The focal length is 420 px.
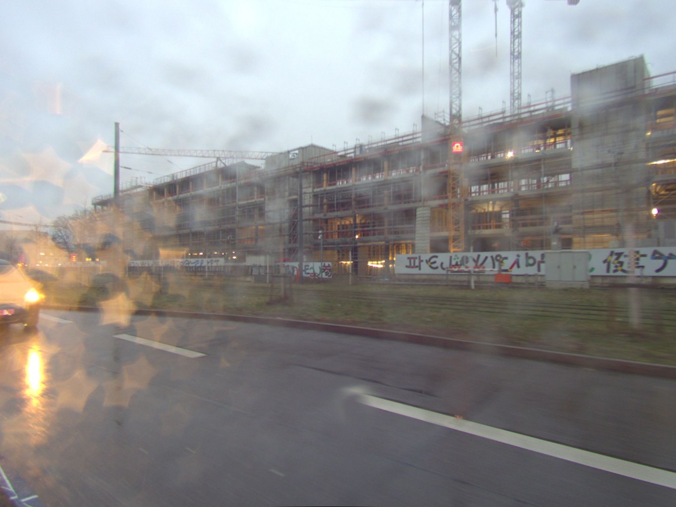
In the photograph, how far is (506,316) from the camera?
40.9ft

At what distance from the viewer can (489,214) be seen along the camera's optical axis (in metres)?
46.2

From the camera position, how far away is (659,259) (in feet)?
100.0

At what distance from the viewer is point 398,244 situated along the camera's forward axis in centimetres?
5122

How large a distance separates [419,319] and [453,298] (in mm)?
9614

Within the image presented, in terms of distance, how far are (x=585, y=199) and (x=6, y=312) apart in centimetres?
4377

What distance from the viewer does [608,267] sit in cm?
3263

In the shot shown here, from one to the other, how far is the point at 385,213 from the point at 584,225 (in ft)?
70.6

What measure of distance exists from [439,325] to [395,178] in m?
45.8

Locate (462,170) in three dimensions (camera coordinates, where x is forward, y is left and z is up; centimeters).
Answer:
(4478, -1316, 848)

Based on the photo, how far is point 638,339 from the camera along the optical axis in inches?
298

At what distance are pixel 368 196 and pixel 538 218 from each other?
1061 inches

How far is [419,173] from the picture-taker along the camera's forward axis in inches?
2035

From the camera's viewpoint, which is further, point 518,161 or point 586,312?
point 518,161

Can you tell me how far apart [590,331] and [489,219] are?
39.5 metres

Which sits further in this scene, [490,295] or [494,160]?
[494,160]

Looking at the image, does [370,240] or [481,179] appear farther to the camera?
[370,240]

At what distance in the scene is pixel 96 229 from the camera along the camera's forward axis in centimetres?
2843

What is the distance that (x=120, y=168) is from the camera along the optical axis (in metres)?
24.9

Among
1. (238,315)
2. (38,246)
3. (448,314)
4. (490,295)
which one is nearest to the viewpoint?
(238,315)

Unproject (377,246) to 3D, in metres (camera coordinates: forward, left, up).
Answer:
(53.46, -4.97, 0.87)

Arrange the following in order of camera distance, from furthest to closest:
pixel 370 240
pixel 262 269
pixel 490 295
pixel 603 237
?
pixel 262 269 > pixel 370 240 > pixel 603 237 > pixel 490 295

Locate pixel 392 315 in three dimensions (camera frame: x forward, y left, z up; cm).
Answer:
(1240, -160, -178)
